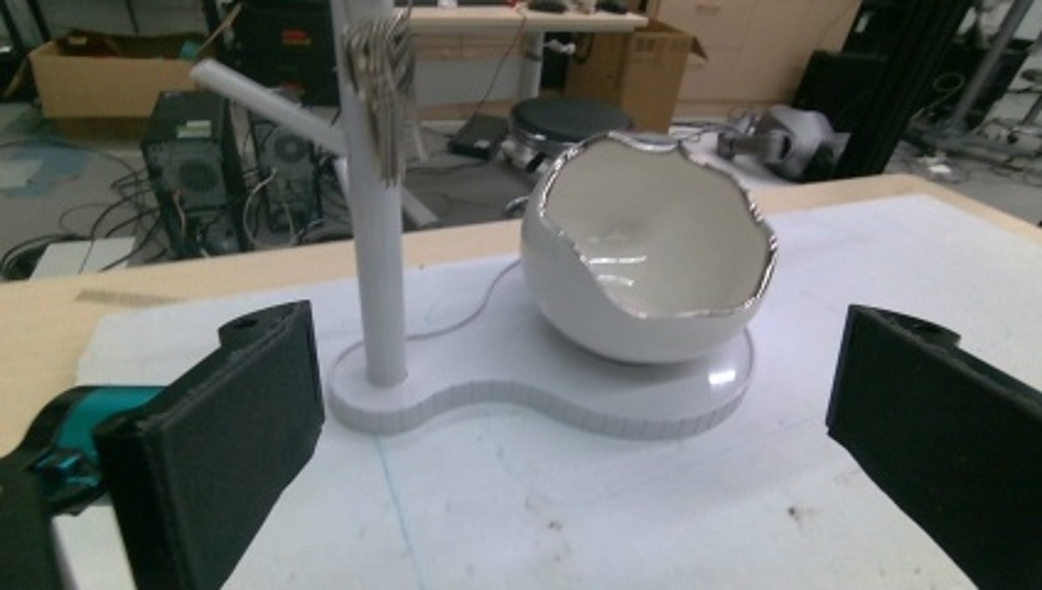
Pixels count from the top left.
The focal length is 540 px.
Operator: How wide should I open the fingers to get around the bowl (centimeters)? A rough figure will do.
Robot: 13
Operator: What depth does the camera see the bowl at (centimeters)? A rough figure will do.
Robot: 34
